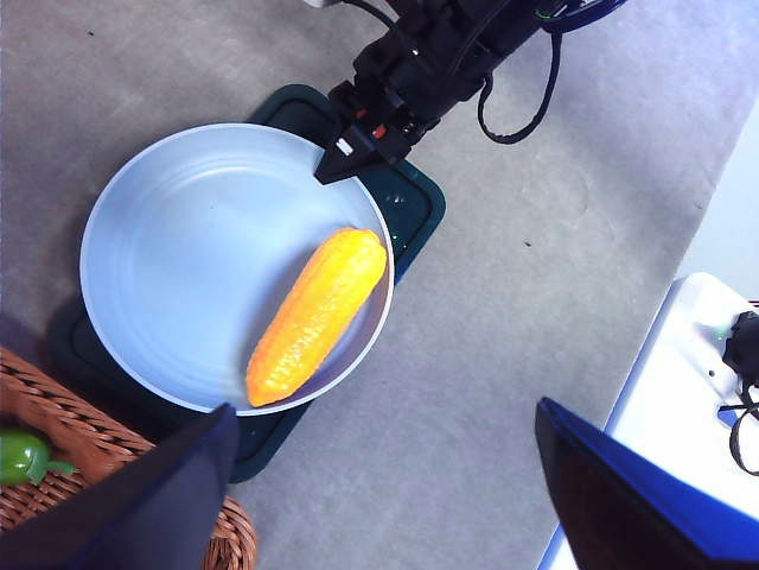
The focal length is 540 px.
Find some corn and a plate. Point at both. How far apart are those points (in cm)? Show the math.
Corn: pixel (318, 316), depth ≈ 34.6 cm
Plate: pixel (191, 260), depth ≈ 37.9 cm
Difference in the image plane ≈ 10.0 cm
Depth difference = 37.9 - 34.6 = 3.3 cm
Total distance = √(difference in the image plane² + depth difference²) = √(10.0² + 3.3²) = 10.5 cm
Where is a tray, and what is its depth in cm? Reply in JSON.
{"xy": [409, 203], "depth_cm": 43.3}
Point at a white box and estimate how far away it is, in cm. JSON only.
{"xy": [700, 393], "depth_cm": 45.3}
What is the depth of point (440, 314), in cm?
41.7
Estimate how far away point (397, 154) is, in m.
0.369
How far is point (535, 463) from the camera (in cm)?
40.6
